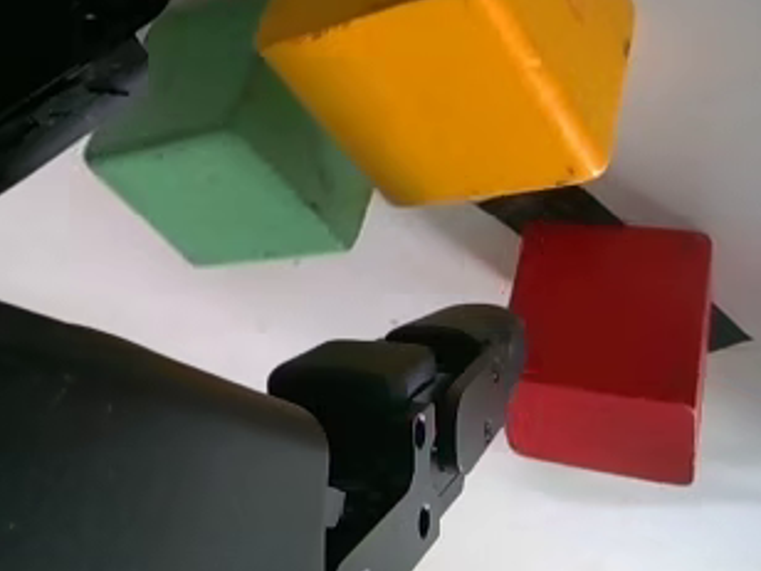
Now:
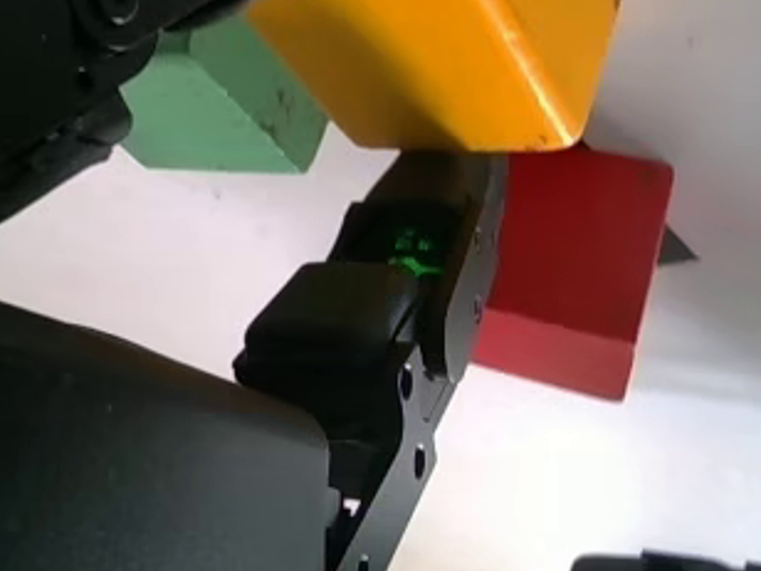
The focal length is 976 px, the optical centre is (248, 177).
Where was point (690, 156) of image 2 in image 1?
[725, 226]
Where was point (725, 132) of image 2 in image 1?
[752, 192]
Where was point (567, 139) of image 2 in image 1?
[594, 172]
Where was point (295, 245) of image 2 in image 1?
hidden
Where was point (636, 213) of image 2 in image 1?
[677, 279]
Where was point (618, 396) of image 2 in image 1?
[685, 480]
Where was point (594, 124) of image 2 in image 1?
[623, 198]
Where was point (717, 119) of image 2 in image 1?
[743, 180]
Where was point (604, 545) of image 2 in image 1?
out of view
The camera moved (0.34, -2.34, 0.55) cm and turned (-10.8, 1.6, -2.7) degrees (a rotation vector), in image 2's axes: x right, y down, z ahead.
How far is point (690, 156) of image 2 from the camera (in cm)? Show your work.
In image 1: (725, 226)
Lens distortion: small
Corrected for the turn = (725, 226) rotated by (10.8, -1.6, 2.7) degrees = (696, 64)
Parallax in y = 64 - 156 = -92 px
Pixels from centre = 64 - 177 = -113 px
Depth = (focal length × move down - pixels from centre × move ahead) / parallax = (976 × (-2.34) - (-113) × 0.55) / (-92) = (-2283.84 - (-62.15)) / (-92) = -2221.69 / (-92) = 24.1 cm
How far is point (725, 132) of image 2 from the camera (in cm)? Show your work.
In image 1: (752, 192)
Lens distortion: small
Corrected for the turn = (752, 192) rotated by (10.8, -1.6, 2.7) degrees = (727, 31)
Parallax in y = 31 - 132 = -101 px
Pixels from centre = 31 - 177 = -146 px
Depth = (focal length × move down - pixels from centre × move ahead) / parallax = (976 × (-2.34) - (-146) × 0.55) / (-101) = (-2283.84 - (-80.3)) / (-101) = -2203.54 / (-101) = 21.8 cm
